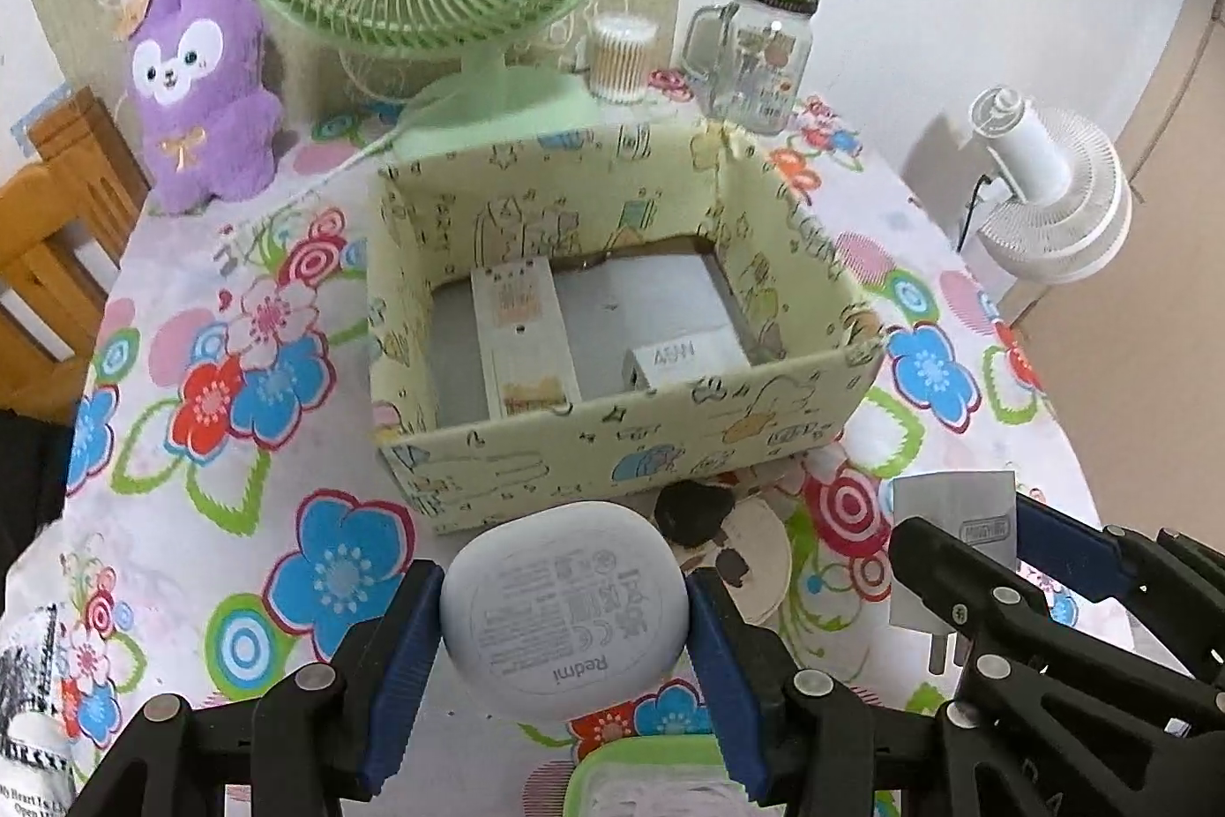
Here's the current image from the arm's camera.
1. Looking at the picture, what's the actual width of the rounded white plastic earbud case? No need to be exact.
roughly 5 cm
2. Compute the norm of the vector from the rounded white plastic earbud case seen at (x=565, y=612) to the purple plush seen at (x=208, y=110). No need to be exact.
The distance is about 44 cm.
3. I'd like to know which is nearer the camera: the purple plush or the rounded white plastic earbud case.
Pretty sure it's the rounded white plastic earbud case.
